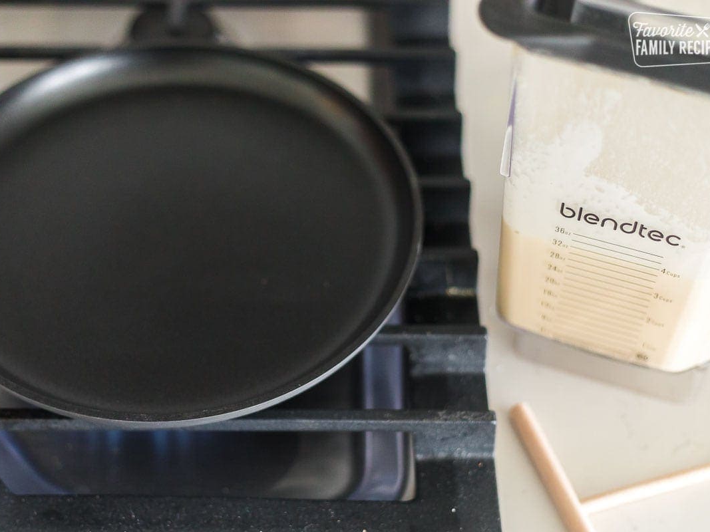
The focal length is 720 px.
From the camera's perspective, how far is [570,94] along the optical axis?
0.36 m

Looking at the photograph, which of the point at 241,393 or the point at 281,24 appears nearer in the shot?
the point at 241,393

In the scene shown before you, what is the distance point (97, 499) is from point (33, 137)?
12.5 inches

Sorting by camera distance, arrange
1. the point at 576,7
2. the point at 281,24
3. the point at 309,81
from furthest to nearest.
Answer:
the point at 281,24, the point at 309,81, the point at 576,7

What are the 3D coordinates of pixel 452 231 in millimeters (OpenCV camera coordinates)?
(76, -27, 564)

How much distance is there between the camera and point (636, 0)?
434 millimetres

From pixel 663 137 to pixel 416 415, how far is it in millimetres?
211

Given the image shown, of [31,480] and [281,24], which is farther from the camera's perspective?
[281,24]

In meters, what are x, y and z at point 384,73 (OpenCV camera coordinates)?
(0.03, -0.19, 0.72)

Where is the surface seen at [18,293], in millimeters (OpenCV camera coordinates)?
(-231, 19, 491)

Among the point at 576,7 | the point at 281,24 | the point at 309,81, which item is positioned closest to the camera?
the point at 576,7

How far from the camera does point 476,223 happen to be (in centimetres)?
61

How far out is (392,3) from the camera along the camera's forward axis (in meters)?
0.69

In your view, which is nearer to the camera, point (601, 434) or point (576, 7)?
point (576, 7)

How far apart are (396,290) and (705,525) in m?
0.23

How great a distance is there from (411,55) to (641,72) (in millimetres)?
335

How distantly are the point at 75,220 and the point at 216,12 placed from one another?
32cm

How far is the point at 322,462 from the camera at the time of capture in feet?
1.57

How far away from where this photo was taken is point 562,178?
390mm

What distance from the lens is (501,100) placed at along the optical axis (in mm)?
689

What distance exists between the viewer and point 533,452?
18.2 inches

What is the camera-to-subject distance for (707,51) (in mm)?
336

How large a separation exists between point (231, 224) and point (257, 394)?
17 centimetres
